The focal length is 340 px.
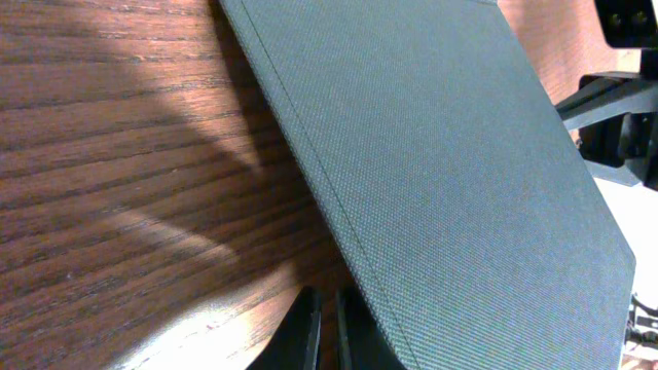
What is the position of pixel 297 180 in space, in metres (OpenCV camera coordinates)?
(-0.012, -0.002, 0.116)

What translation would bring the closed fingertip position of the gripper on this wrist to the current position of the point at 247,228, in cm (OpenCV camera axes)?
(-2.5, -2.0, 0.8)

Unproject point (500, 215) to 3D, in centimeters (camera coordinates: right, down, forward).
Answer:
(6.0, 1.1, 11.9)

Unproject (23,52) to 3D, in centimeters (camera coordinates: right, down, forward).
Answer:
(-6.0, -2.6, 6.4)

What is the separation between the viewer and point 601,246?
0.167 metres

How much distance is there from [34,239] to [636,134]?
0.294 meters

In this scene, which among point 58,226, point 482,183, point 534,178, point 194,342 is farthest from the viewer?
point 534,178

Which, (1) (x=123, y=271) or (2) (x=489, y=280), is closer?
(1) (x=123, y=271)

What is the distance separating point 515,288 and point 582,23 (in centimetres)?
49.1

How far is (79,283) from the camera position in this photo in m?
0.074

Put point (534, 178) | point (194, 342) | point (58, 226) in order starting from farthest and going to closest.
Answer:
point (534, 178)
point (194, 342)
point (58, 226)

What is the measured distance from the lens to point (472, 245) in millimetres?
102

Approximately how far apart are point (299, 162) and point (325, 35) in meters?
0.043

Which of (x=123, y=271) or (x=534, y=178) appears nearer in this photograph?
(x=123, y=271)

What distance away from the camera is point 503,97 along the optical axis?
0.160 m

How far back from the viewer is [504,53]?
0.593 ft

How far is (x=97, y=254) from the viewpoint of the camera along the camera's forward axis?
7.6 centimetres

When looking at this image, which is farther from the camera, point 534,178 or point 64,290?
point 534,178

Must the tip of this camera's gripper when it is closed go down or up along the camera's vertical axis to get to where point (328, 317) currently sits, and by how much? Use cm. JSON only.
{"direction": "down", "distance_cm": 1.8}

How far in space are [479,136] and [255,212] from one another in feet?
0.299

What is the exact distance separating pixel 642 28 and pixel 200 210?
0.270 meters

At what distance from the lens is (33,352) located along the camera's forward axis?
69 millimetres

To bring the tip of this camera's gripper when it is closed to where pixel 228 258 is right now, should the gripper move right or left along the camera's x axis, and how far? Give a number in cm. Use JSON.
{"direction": "left", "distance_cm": 3.0}

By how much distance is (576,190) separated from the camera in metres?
0.175

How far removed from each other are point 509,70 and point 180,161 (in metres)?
0.171

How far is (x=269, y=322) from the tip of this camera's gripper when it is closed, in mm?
30

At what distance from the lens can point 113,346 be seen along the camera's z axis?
3.14 inches
